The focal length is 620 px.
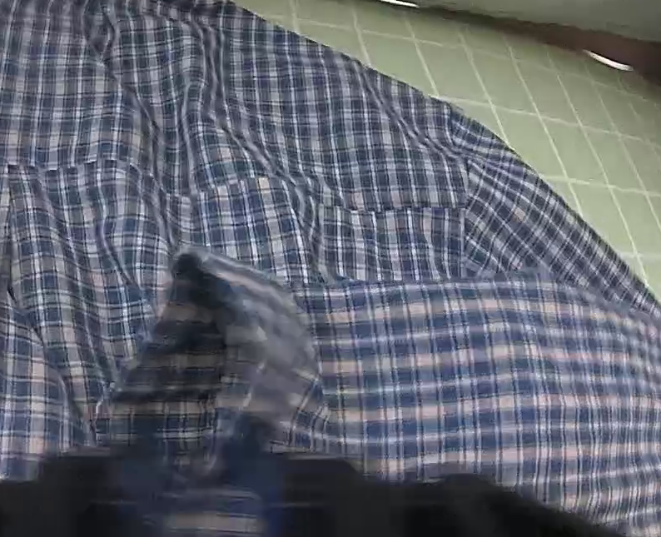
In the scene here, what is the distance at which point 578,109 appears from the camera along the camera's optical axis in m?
0.37

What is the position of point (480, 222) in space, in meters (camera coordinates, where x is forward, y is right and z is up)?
(0.257, 0.064, 0.019)

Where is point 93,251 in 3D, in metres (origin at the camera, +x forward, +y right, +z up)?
(0.181, -0.073, 0.005)

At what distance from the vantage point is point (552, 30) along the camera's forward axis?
0.40 m

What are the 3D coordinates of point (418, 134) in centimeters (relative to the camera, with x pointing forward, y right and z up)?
(26.7, 4.0, 5.8)

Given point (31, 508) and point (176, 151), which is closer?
point (31, 508)

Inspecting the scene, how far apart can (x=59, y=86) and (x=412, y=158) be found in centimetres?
14.4

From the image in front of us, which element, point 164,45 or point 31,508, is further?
point 164,45

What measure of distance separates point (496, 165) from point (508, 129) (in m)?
0.07

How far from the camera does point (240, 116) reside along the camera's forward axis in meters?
0.24

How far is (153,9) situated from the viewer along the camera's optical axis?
0.25 m

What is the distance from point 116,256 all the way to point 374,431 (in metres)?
0.10

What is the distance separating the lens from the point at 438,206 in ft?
0.83

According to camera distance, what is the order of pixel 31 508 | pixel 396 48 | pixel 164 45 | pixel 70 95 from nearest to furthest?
pixel 31 508 → pixel 70 95 → pixel 164 45 → pixel 396 48

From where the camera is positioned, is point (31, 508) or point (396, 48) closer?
point (31, 508)

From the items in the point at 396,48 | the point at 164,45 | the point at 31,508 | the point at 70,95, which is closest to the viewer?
the point at 31,508

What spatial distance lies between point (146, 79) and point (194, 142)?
0.04 m

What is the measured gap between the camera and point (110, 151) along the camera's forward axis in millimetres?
198

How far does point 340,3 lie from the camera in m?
0.33

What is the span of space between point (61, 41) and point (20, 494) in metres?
0.20

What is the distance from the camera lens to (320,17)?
0.32 meters

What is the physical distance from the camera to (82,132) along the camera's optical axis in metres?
0.20

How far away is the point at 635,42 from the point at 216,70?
36.2cm
